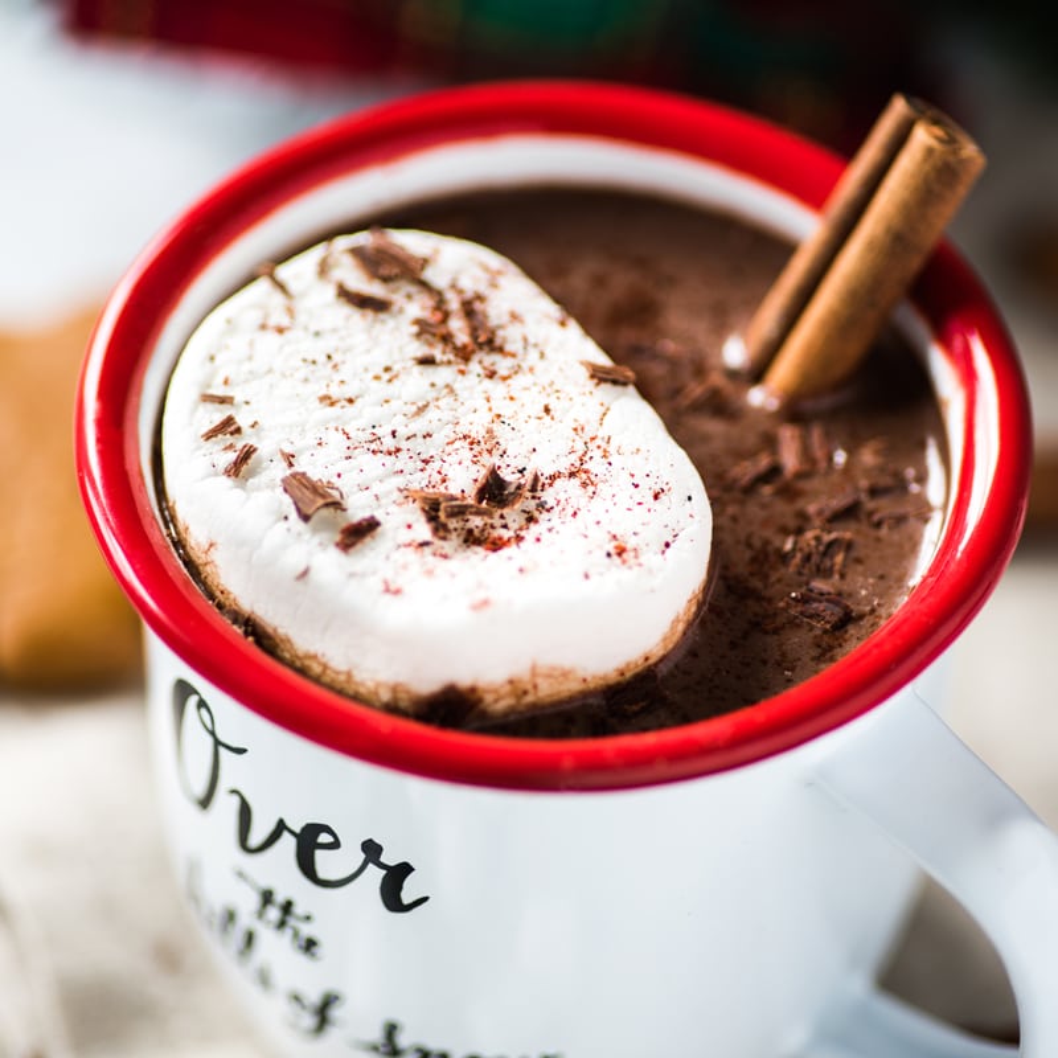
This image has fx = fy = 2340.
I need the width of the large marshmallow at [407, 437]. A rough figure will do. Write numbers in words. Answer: Thirty-eight millimetres
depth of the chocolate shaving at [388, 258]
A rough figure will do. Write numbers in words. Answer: Two hundred sixteen millimetres
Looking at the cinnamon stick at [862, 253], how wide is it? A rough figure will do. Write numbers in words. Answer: Ten millimetres
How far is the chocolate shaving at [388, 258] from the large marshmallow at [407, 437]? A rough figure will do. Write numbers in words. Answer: Twenty-one millimetres
